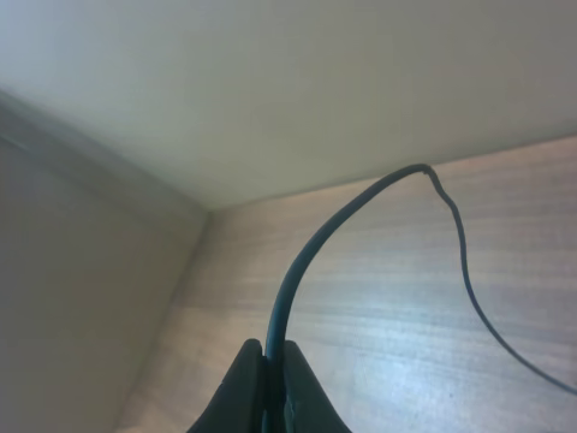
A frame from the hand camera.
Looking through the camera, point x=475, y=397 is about 38.0 cm away.
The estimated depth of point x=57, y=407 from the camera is 83.7 cm.
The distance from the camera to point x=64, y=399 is 84.7 cm.
